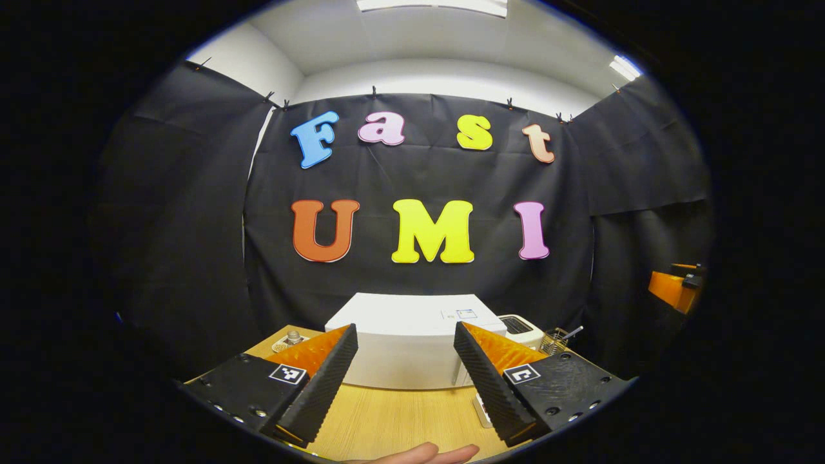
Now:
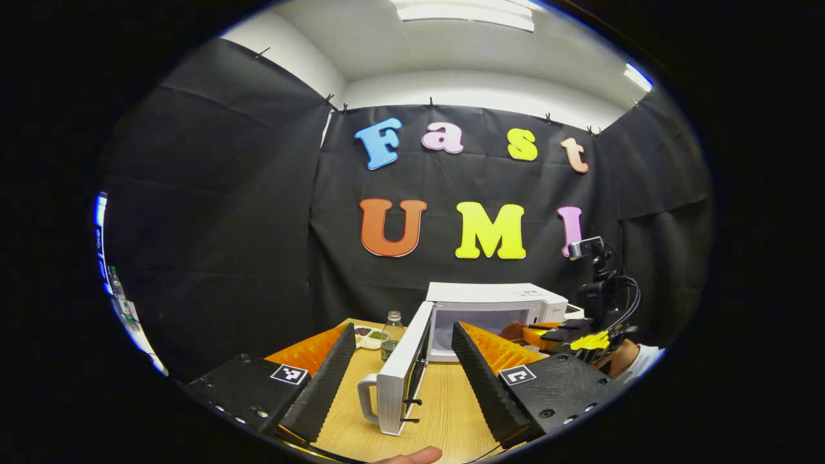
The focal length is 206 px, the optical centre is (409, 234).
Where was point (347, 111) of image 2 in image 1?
[287, 108]
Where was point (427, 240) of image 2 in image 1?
[360, 244]
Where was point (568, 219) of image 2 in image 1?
[526, 216]
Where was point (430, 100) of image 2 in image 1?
[373, 89]
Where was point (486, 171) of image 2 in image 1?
[430, 163]
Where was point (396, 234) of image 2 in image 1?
[328, 238]
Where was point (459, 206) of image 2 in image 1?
[396, 205]
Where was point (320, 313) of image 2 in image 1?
[262, 321]
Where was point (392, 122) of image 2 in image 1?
[329, 116]
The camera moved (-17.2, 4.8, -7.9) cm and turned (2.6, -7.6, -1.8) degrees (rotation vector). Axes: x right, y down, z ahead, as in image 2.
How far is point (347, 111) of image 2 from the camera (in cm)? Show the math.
Same point in image 1: (287, 108)
Lens distortion: too large to triangulate
Depth ≈ 104.4 cm
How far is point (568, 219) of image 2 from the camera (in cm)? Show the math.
Same point in image 1: (526, 216)
Lens distortion: too large to triangulate
Depth ≈ 82.3 cm
